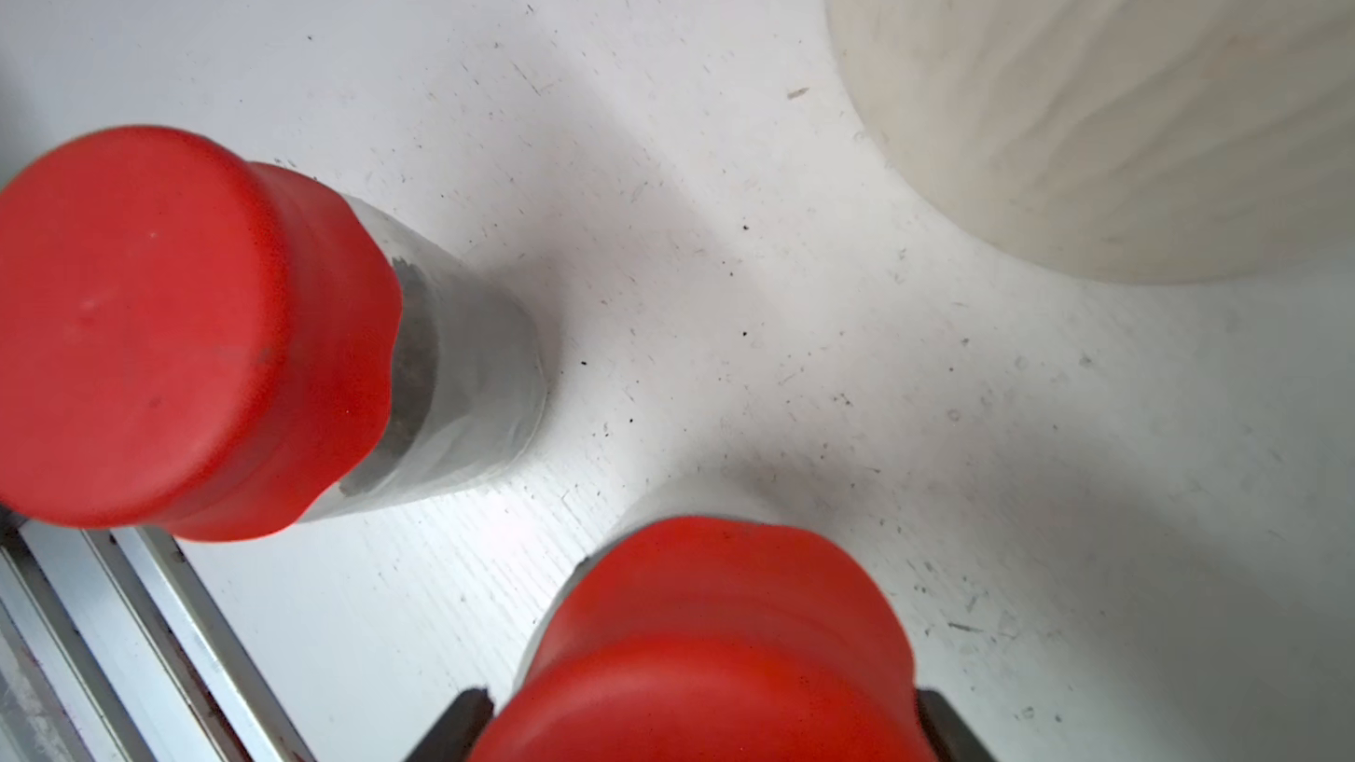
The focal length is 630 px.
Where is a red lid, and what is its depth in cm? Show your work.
Position in the image: (171, 313)
Edge pixels: (146, 521), (190, 134)
Size in the image = √((190 − 146)² + (521 − 134)²) = 389 px
Real size ≈ 6.0 cm
Distance from the camera = focal length × real size / size in the image = 630 × 6.0 / 389 = 9.7 cm
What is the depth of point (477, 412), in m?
0.169
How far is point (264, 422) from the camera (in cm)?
10.3
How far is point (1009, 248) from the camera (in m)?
0.219
